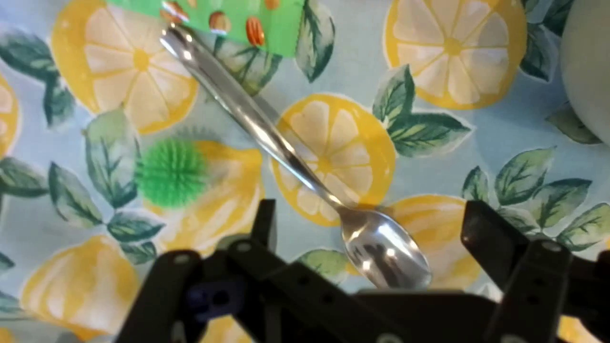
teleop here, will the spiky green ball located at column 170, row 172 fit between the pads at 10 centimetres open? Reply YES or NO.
YES

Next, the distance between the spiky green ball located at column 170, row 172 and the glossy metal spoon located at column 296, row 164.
7.6 centimetres

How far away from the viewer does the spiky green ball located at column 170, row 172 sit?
21.0 centimetres

